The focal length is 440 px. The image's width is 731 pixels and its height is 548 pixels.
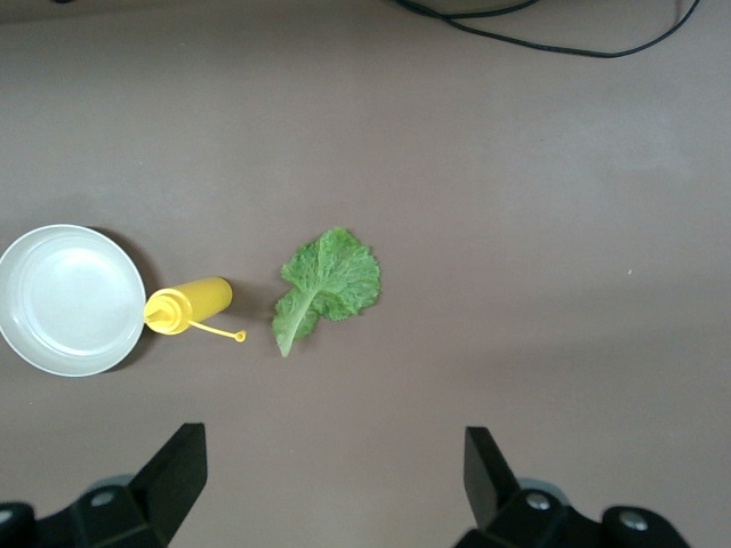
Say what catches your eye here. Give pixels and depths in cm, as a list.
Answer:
- leaf (327,282): 56.0 cm

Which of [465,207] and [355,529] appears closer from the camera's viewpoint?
[465,207]

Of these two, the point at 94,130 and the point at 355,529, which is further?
the point at 355,529

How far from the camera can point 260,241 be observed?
57.6cm

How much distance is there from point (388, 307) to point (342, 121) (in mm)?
246

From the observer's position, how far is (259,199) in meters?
0.57

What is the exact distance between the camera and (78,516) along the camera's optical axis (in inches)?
3.92

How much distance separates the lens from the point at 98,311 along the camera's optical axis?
0.58 meters

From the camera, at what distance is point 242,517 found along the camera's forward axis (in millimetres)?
619

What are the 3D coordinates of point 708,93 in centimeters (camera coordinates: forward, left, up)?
(55.0, -42.7, 23.0)

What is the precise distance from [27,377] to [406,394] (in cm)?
51.7

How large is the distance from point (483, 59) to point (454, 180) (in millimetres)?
153

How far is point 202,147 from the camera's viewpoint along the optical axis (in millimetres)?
563

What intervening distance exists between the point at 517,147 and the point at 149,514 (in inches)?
21.95

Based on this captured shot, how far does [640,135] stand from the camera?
55.6cm

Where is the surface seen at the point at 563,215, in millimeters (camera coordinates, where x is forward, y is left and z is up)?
(568, -252, 78)

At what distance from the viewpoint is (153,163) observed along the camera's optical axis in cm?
56.6
